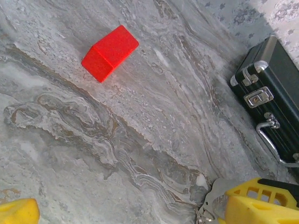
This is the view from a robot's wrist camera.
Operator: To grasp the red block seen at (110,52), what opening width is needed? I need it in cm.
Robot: I'd estimate 3.0 cm.
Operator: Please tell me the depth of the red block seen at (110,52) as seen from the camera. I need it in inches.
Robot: I'd estimate 8.2 in.
